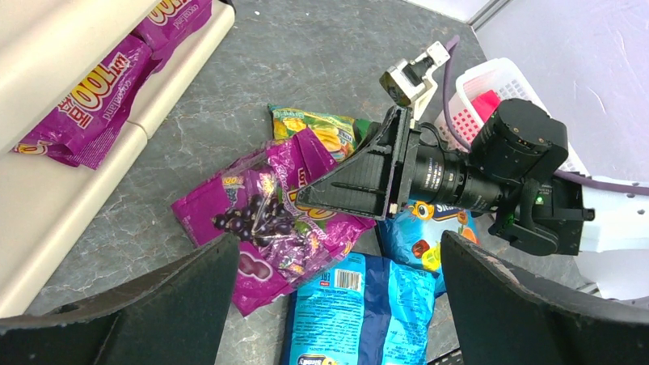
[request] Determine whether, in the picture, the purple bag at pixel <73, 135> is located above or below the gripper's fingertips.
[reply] The purple bag at pixel <73, 135> appears above the gripper's fingertips in the picture.
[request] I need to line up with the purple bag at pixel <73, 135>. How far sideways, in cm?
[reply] Around 21.7cm left.
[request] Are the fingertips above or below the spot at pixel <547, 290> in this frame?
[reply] The fingertips appear above the spot at pixel <547, 290> in the frame.
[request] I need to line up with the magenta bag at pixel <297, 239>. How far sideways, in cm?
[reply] Around 3.9cm left.
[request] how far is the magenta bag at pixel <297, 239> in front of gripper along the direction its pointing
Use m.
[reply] 0.093m from the fingertips.
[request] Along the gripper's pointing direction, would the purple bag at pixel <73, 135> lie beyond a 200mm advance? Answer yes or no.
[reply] No
